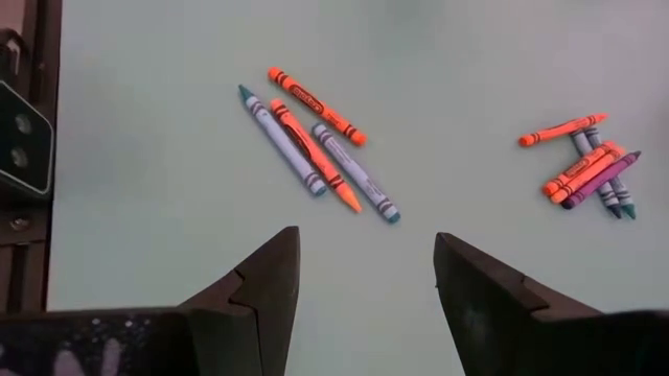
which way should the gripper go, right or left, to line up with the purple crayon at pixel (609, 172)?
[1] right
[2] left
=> 1
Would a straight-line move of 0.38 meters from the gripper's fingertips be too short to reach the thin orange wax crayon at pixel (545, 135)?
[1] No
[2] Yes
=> 1
